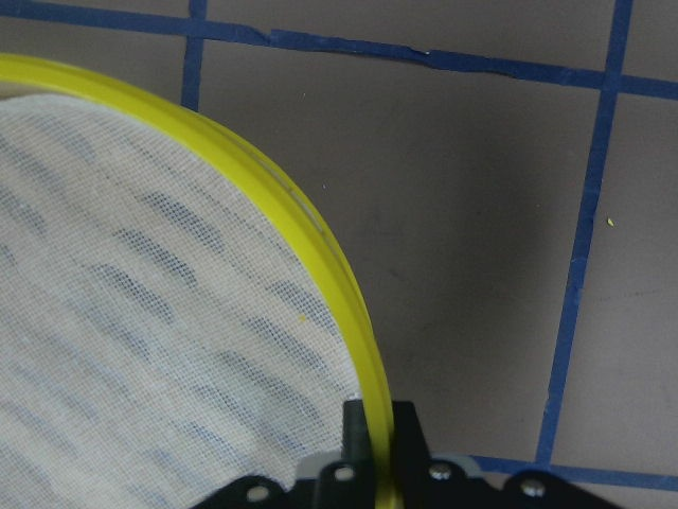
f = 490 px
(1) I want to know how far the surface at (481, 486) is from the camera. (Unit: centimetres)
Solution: 11.1 centimetres from the camera.
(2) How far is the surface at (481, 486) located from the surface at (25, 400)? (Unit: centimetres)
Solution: 15.7 centimetres or so.
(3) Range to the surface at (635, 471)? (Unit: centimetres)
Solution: That's 31.2 centimetres.
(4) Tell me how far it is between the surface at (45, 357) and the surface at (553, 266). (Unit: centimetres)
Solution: My estimate is 26.1 centimetres.
